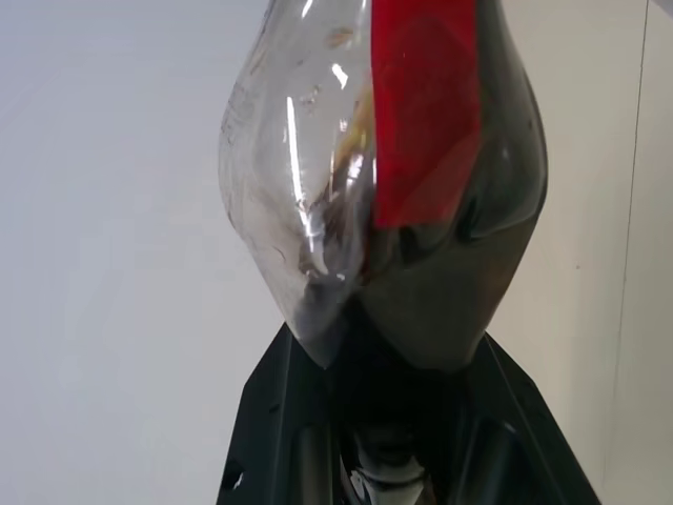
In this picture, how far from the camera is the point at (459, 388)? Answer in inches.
2.7 inches.
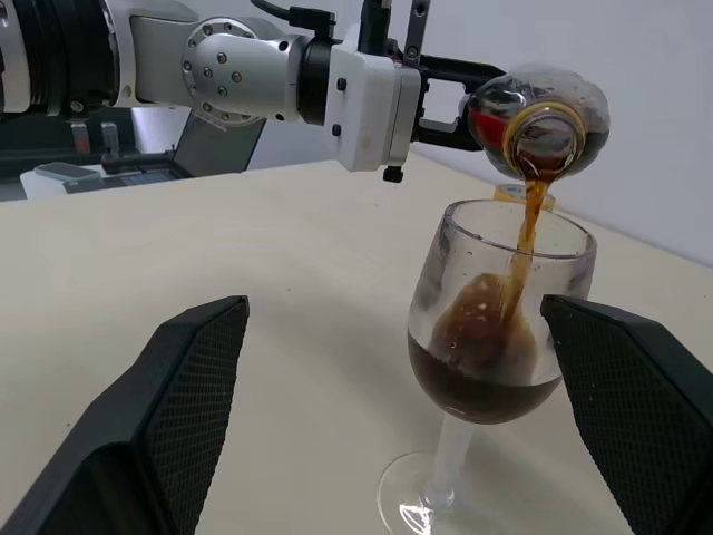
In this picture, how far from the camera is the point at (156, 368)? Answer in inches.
2.7 inches.
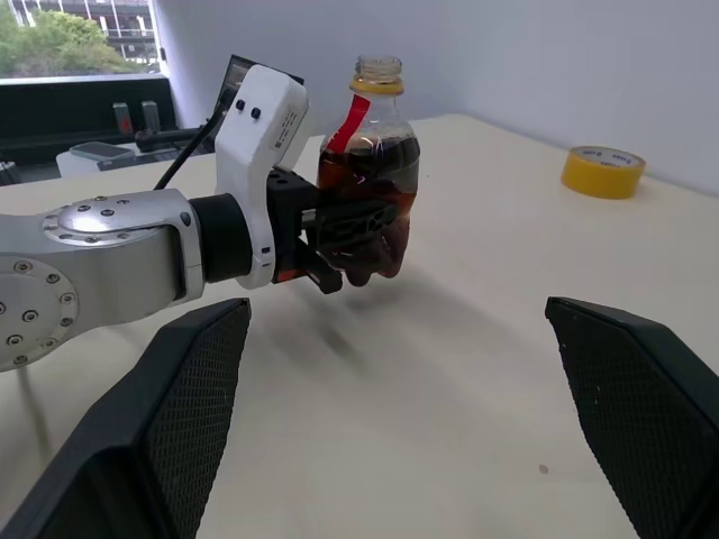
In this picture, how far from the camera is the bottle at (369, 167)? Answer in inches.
11.2 inches.
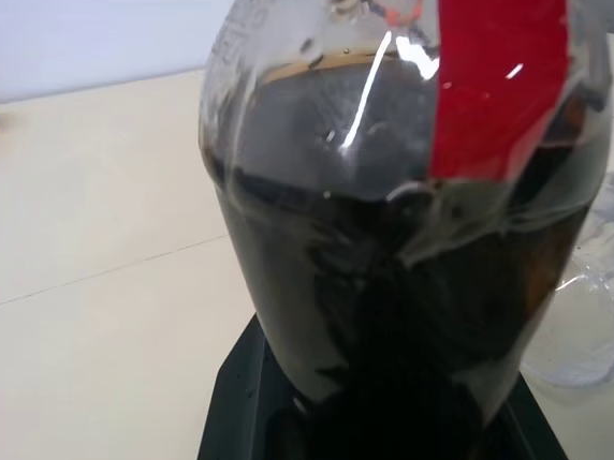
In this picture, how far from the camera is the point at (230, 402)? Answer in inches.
2.5 inches.
